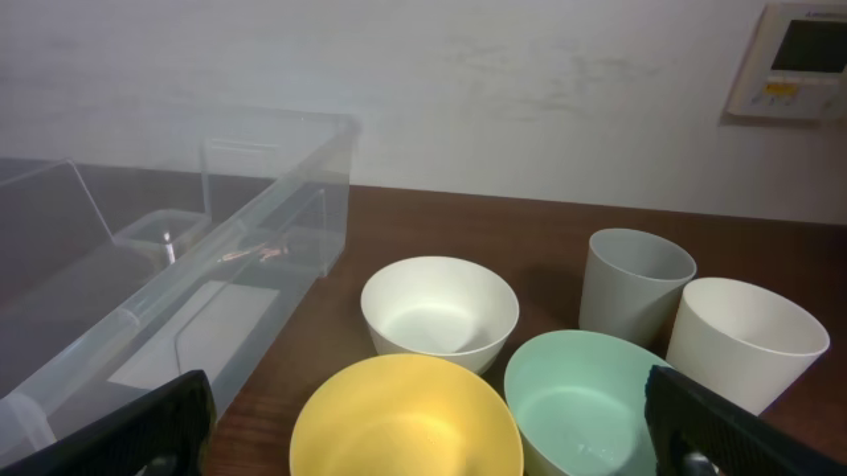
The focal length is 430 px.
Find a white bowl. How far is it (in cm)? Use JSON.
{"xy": [440, 304], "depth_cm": 38.0}
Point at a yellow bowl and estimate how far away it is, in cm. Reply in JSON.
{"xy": [404, 417], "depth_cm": 27.9}
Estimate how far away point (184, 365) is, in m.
0.213
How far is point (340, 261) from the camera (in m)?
0.451
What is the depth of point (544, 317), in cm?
38.8
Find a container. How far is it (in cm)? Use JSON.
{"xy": [175, 200], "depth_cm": 50.3}
